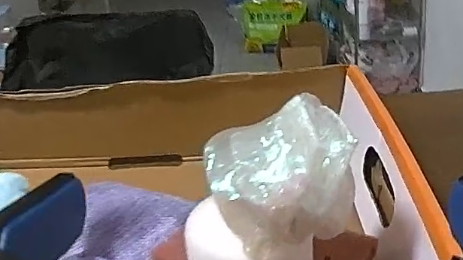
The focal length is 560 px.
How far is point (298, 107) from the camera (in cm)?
22.9
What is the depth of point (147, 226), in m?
0.301
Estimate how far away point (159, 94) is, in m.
0.410
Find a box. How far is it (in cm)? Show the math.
Position in the image: (303, 46)
Edges: (277, 48), (329, 42)
Apparent size = √((329 - 277)² + (48 - 42)²) = 52 px
Real size ≈ 20.3 cm
Distance from the camera = focal length × real size / apparent size = 560 × 20.3 / 52 = 218.6 cm
